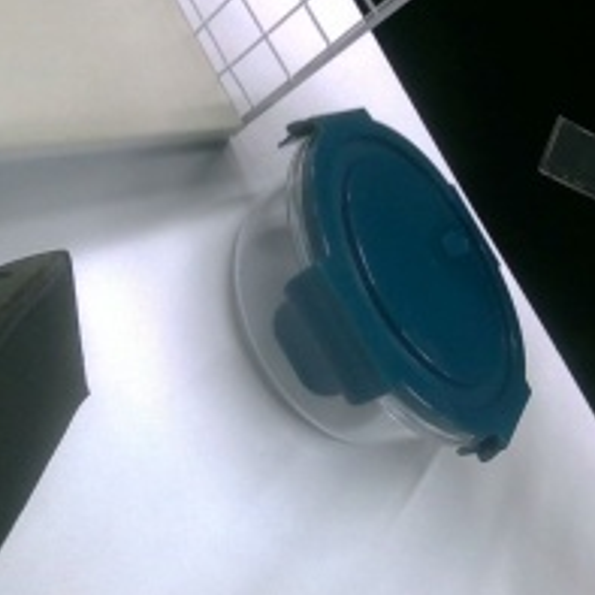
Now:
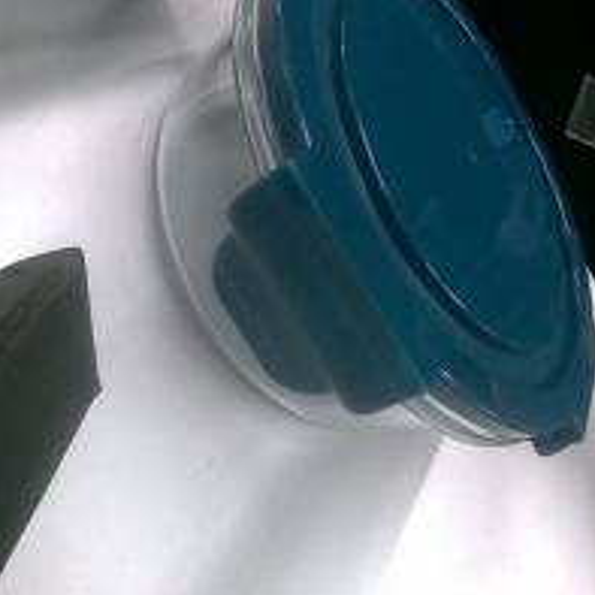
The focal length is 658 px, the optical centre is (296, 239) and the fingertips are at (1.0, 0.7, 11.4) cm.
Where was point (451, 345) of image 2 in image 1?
[415, 372]
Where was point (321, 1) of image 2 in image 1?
[338, 167]
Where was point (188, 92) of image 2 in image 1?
[253, 217]
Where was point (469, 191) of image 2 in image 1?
[432, 286]
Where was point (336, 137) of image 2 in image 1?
[344, 250]
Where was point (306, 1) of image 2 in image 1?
[329, 167]
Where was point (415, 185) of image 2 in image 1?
[394, 281]
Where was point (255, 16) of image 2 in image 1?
[299, 176]
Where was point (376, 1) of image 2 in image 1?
[372, 165]
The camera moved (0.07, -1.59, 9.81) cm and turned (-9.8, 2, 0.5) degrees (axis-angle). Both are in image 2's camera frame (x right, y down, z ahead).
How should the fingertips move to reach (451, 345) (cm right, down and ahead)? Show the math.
Match in image 1: (415, 372)
Lens distortion: small
Corrected for the turn = (415, 372) rotated by (9.8, -2, -0.5) degrees = (390, 256)
Shift in y = 256 - 345 = -89 px
Pixels from centre = 256 - 239 = 17 px
Depth = (focal length * move down - pixels from centre * move ahead) / shift = (658 * (-1.59) - 17 * 9.81) / (-89) = (-1046.22 - 166.77) / (-89) = -1212.99 / (-89) = 13.6 cm
Right of the camera = (x - centre x) * depth / focal length = (451 - 296) * 13.6 / 658 = 3.2 cm
Down from the camera = (y - centre y) * depth / focal length = (345 - 239) * 13.6 / 658 = 2.2 cm
Offset = (right, down, depth) - fingertips = (3.2, 2.2, 13.6) - (1.0, 0.7, 11.4) = (2.2, 1.5, 2.2) cm
If I closed now, would that point be between the fingertips? no
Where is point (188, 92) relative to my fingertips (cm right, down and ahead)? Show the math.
Match in image 1: (253, 217)
Lens distortion: small
Corrected for the turn = (253, 217) rotated by (9.8, -2, -0.5) degrees = (228, 103)
Shift in x = 228 - 188 = 40 px
Pixels from centre = 228 - 296 = -68 px
Depth = (focal length * move right - pixels from centre * move ahead) / shift = (658 * 0.07 - (-68) * 9.81) / 40 = (46.06 - (-667.08)) / 40 = 713.14 / 40 = 17.8 cm
Right of the camera = (x - centre x) * depth / focal length = (188 - 296) * 17.8 / 658 = -2.9 cm
Down from the camera = (y - centre y) * depth / focal length = (92 - 239) * 17.8 / 658 = -4.0 cm
Offset = (right, down, depth) - fingertips = (-2.9, -4.0, 17.8) - (1.0, 0.7, 11.4) = (-3.9, -4.7, 6.4) cm
If I closed now, would that point be between the fingertips? no
